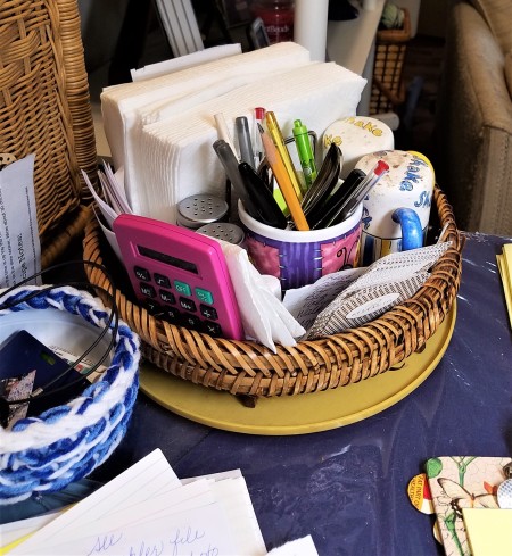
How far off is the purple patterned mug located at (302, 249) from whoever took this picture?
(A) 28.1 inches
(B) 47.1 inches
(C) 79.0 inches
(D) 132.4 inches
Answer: (A)
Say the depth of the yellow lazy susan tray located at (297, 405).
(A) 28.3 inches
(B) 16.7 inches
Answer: (A)
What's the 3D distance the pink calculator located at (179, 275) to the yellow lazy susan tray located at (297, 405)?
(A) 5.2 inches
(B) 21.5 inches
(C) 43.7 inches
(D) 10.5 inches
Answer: (A)
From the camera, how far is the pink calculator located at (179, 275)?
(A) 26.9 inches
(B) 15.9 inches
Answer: (A)
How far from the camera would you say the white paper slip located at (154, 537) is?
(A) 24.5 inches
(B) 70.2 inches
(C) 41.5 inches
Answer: (A)
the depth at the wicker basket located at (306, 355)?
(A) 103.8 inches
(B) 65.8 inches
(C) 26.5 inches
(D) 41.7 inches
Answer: (C)
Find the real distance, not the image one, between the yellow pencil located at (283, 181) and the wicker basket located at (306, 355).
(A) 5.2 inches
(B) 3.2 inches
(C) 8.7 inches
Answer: (A)
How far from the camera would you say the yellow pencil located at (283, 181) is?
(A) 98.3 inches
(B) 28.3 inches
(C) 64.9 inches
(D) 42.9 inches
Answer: (B)
